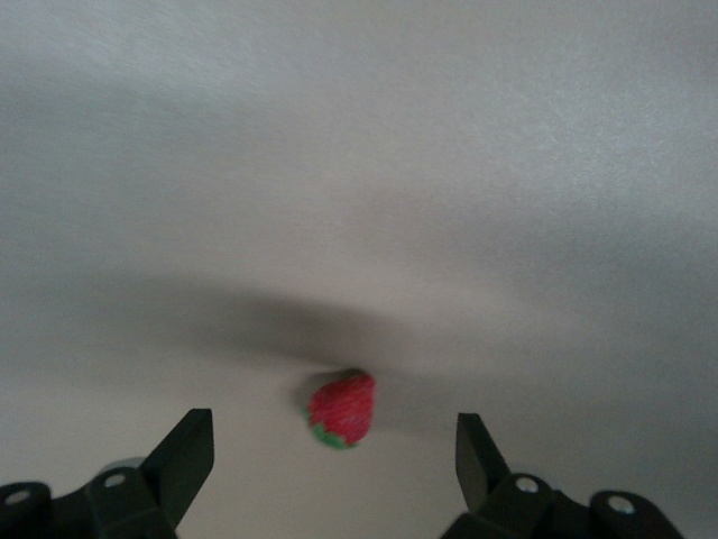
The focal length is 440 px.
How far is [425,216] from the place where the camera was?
190 millimetres

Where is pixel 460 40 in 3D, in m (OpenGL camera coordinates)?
(0.038, 0.091, -0.169)

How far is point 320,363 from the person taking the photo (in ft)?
0.693

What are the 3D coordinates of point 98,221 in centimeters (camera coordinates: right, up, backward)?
(-11.8, 2.4, -19.3)

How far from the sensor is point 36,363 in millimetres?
214

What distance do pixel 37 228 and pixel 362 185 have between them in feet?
0.486

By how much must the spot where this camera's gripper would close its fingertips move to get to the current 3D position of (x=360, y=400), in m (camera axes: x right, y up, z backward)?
(0.009, 0.003, -0.040)

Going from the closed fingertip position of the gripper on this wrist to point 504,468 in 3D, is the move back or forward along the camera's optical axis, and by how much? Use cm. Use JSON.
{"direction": "back", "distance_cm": 4.7}

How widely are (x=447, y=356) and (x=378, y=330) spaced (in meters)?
0.036

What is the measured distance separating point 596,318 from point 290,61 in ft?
0.578

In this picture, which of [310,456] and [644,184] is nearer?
[644,184]

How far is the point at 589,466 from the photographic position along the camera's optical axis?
0.226 m

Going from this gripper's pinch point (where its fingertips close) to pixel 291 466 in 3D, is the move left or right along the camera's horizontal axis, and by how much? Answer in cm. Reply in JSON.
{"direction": "left", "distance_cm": 2.7}

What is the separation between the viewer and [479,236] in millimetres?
192

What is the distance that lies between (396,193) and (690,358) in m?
0.162

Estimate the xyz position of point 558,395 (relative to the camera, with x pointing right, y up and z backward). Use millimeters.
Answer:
(97, -60, -214)

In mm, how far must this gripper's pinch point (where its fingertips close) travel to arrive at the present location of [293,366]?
56

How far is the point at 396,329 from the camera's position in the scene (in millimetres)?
206

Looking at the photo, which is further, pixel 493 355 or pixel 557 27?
pixel 493 355

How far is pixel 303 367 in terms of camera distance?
0.696 ft

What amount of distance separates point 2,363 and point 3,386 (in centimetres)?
1.4

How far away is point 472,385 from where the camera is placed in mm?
213

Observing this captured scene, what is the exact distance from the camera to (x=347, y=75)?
17.4 centimetres

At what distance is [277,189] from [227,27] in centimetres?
6.5

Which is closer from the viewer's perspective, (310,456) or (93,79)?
(93,79)
